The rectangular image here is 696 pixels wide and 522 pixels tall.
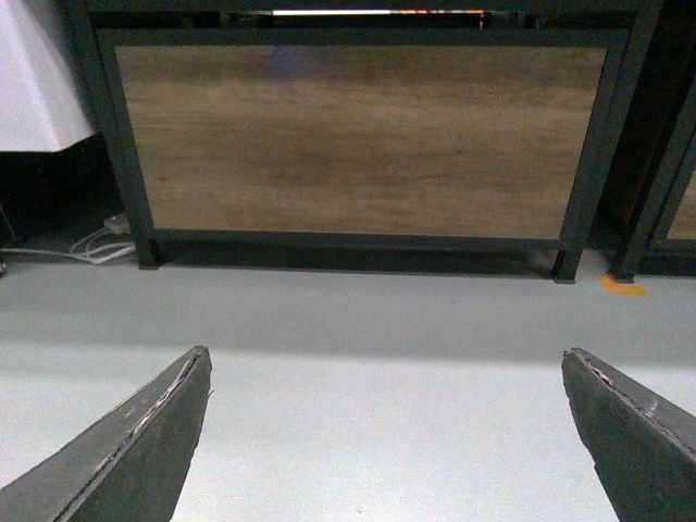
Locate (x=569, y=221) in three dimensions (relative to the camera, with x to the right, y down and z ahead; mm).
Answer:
(498, -101, 970)

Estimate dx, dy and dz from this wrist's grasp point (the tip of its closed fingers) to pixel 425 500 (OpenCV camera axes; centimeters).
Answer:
(9.9, 30.2, 49.4)

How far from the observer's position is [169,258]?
45.34 inches

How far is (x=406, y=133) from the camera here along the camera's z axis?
2.882 feet

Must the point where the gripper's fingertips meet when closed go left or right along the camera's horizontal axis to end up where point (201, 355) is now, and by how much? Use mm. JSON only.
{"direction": "left", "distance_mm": 41}

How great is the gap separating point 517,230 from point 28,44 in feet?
3.402

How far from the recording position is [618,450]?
82 mm

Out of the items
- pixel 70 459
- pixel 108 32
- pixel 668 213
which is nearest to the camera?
pixel 70 459

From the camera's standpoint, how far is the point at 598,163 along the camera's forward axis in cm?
89.6

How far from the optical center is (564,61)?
79.9cm

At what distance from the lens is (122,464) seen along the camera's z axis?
0.068 m

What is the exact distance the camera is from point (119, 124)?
0.909 metres

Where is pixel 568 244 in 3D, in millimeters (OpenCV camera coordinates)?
(512, -51, 1003)

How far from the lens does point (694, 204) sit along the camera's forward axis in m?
0.958

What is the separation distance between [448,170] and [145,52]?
2.123ft

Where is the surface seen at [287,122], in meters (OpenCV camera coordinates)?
(-0.124, -0.294, 0.883)

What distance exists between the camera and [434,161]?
2.976ft

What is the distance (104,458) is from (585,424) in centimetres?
9.2

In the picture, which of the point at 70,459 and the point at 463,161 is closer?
the point at 70,459

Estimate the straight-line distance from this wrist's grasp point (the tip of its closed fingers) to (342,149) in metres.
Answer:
0.849

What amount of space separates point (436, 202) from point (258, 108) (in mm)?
426

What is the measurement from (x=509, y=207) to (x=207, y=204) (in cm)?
68.4

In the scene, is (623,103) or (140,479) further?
(623,103)

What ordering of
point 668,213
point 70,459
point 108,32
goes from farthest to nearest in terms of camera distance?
point 668,213, point 108,32, point 70,459

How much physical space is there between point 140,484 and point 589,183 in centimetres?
103.3

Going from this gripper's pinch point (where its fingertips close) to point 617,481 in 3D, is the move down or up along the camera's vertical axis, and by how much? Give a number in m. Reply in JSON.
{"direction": "down", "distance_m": 0.019}

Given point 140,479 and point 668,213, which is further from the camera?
point 668,213
